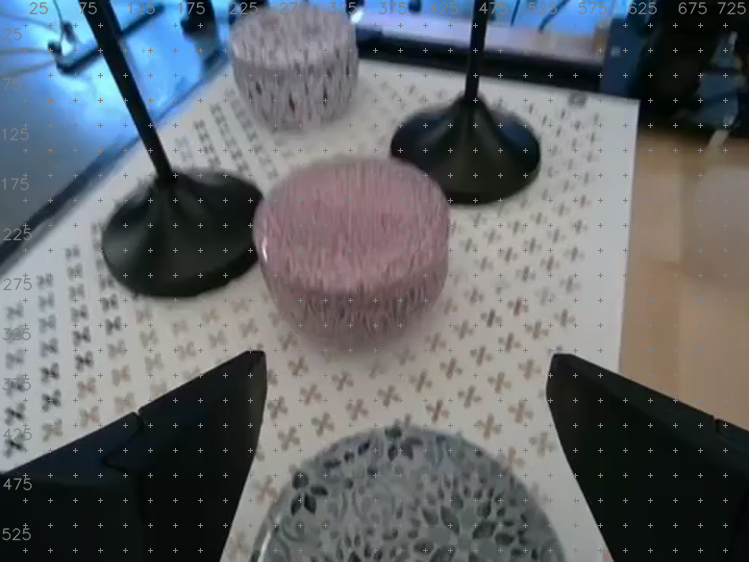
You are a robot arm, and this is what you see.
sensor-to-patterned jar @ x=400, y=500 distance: 105 mm
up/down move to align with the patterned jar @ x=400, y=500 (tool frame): down 23 mm
